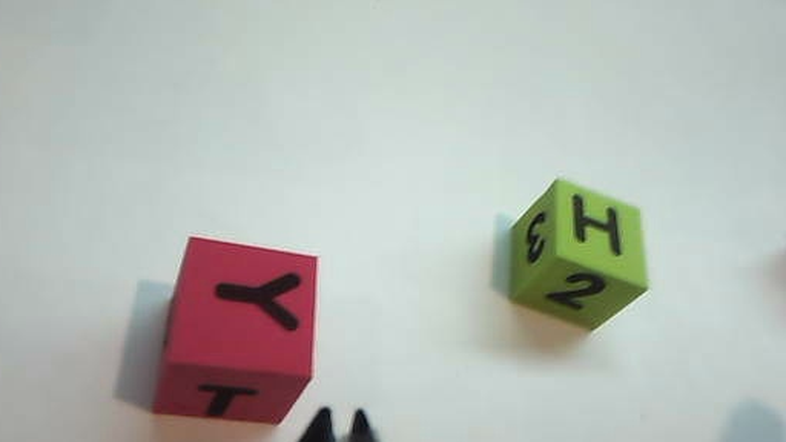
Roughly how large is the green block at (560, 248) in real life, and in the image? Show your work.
True size ≈ 7.7 cm
Endpoints: (511, 231), (645, 279)
Size in pixels = √((645 − 511)² + (279 − 231)²) = 142 px
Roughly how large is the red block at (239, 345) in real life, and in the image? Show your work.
True size ≈ 6.6 cm
Endpoints: (228, 417), (256, 247)
Size in pixels = √((256 − 228)² + (417 − 247)²) = 172 px
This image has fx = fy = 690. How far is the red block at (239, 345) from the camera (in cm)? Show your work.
Distance from the camera = focal length × true size ÷ size in pixels = 690 × 6.6 ÷ 172 = 26.5 cm
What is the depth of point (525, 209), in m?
0.41
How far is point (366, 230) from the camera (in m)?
0.36
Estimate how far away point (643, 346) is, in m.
0.38
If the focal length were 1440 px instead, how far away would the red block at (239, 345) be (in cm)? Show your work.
Distance from the camera = focal length × true size ÷ size in pixels = 1440 × 6.6 ÷ 172 = 55.3 cm
